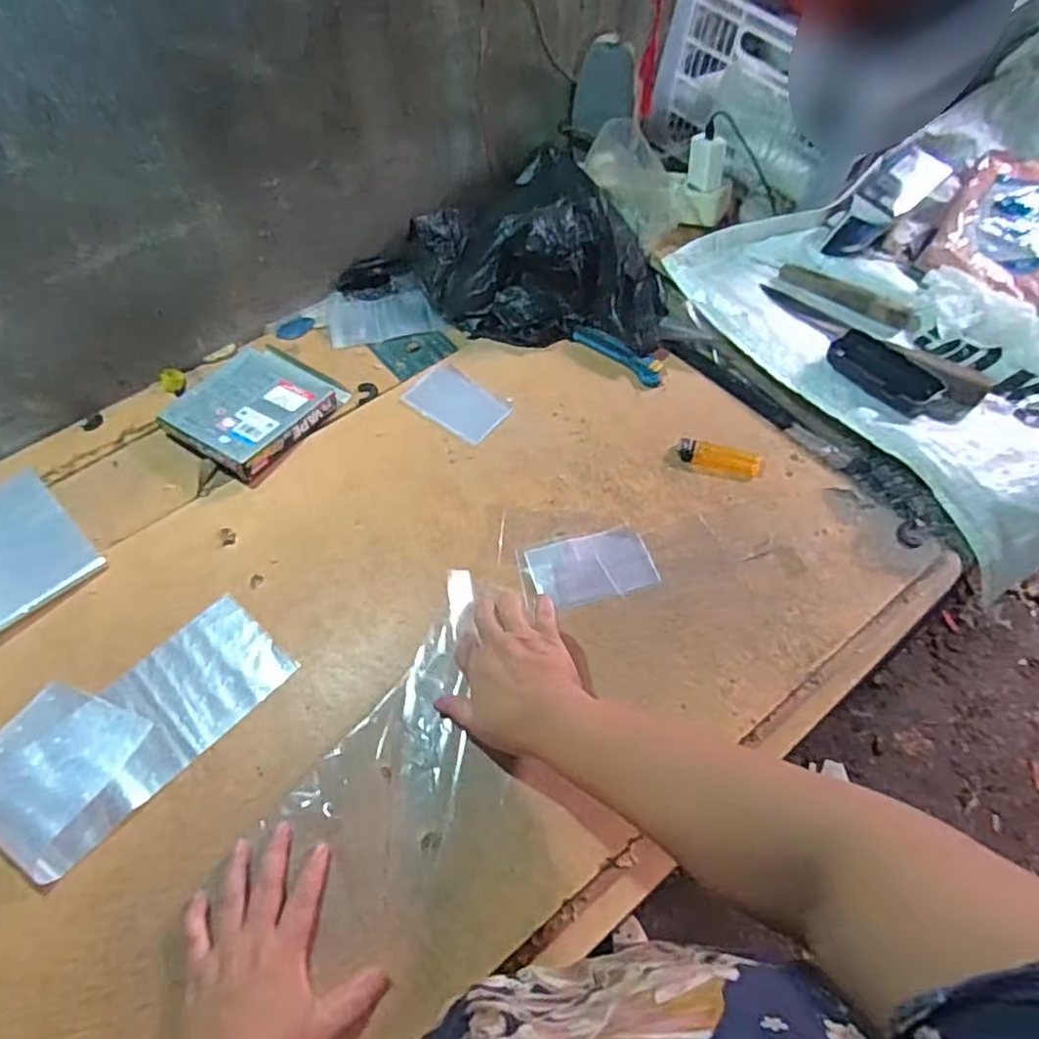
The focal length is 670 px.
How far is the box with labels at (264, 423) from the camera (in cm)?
73.8
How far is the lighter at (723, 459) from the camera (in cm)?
67.3
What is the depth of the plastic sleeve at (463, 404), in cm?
74.6
